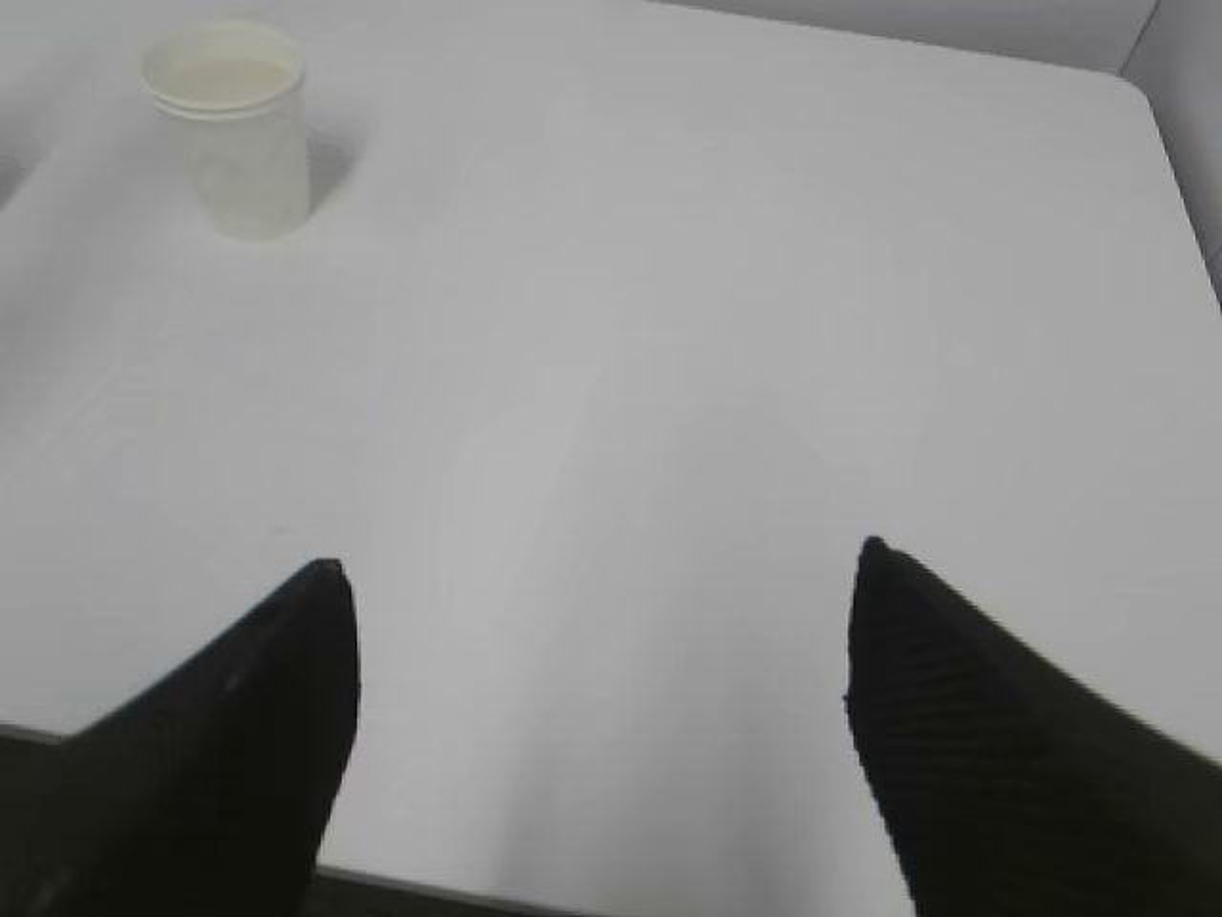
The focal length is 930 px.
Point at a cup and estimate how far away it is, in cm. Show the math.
Pixel: (228, 127)
Endpoints: (183, 154), (303, 99)
Apparent size = √((303 − 183)² + (154 − 99)²) = 132 px
Real size ≈ 6.0 cm
Depth = focal length × real size / apparent size = 930 × 6.0 / 132 = 42.3 cm
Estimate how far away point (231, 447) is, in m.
0.400
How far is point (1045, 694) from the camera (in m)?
0.084
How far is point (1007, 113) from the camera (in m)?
0.611
